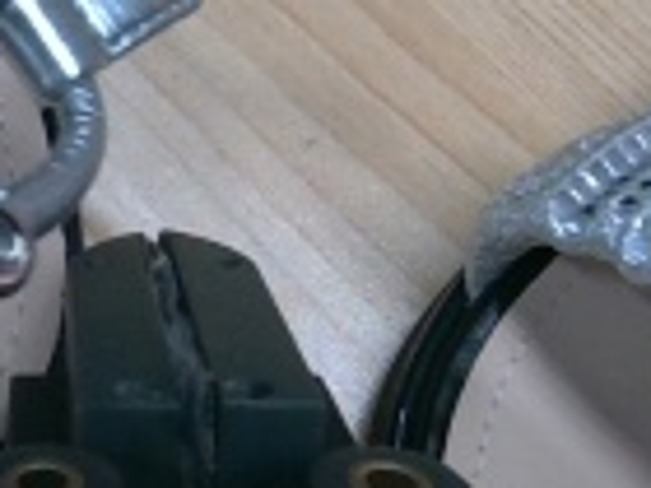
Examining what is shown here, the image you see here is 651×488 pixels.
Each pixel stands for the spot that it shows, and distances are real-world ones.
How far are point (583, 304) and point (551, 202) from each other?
0.019 m

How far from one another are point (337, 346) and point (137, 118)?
1.92 inches

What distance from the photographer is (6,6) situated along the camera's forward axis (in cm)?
7.5

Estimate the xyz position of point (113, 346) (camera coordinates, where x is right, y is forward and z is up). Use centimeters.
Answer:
(-1.7, 8.2, -0.8)

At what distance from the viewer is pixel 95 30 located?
79 millimetres

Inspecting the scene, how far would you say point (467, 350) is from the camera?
5.74 inches

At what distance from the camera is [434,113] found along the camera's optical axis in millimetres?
176

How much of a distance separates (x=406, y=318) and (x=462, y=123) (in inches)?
1.41

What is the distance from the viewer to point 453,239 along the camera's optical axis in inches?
6.62

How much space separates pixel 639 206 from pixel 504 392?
0.097 ft

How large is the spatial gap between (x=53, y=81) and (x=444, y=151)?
105 millimetres

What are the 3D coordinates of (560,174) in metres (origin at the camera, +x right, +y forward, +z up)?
(0.029, 0.143, 0.009)

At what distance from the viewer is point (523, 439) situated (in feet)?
0.466

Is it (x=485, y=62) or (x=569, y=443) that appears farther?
(x=485, y=62)

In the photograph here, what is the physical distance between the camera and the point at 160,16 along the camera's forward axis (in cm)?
8.6

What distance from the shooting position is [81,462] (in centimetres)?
7.1

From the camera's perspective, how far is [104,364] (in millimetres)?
79

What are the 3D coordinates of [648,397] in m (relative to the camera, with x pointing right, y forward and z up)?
(0.041, 0.147, -0.020)

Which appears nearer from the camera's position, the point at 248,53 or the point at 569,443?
the point at 569,443
